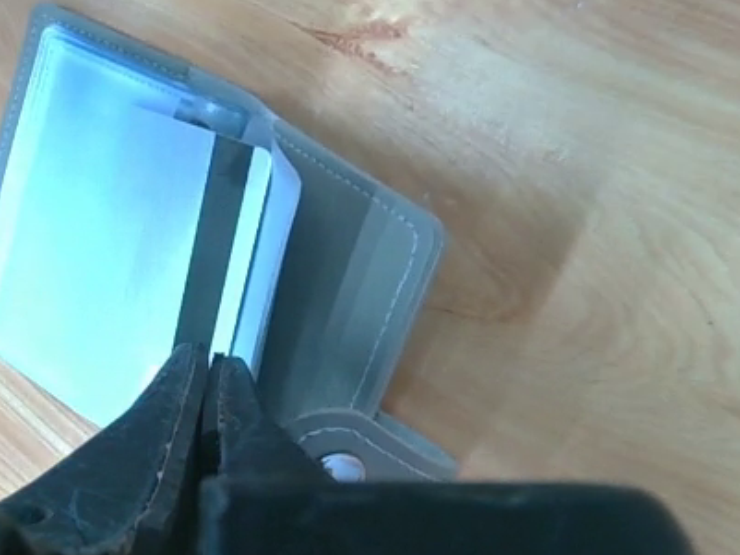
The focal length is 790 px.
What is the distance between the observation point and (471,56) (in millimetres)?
175

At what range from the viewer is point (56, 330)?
21.2cm

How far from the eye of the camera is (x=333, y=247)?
0.622 ft

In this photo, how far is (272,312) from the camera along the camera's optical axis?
19.8cm

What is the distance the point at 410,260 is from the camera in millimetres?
184

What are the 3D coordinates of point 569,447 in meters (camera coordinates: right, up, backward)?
(0.041, -0.036, -0.177)

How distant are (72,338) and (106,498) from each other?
14.4cm

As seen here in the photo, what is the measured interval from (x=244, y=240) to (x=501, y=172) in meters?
0.057

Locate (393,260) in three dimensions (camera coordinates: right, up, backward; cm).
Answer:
(0.5, 0.4, -18.5)

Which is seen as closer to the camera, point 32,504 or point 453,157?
point 32,504

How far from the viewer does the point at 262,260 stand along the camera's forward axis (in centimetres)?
17.6

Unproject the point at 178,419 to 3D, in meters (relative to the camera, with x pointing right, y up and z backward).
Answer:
(-0.026, -0.020, -0.106)

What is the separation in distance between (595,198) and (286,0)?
3.34 inches

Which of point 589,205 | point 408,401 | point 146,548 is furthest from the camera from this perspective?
point 408,401

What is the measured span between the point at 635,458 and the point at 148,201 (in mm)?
124

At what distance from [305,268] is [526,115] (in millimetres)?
61

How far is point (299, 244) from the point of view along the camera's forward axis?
19.3 centimetres

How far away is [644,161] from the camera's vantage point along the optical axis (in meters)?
0.164

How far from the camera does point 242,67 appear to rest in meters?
0.197

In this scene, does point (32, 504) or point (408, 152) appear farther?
point (408, 152)

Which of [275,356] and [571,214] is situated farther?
[275,356]

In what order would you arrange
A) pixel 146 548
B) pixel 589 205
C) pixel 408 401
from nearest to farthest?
pixel 146 548 → pixel 589 205 → pixel 408 401
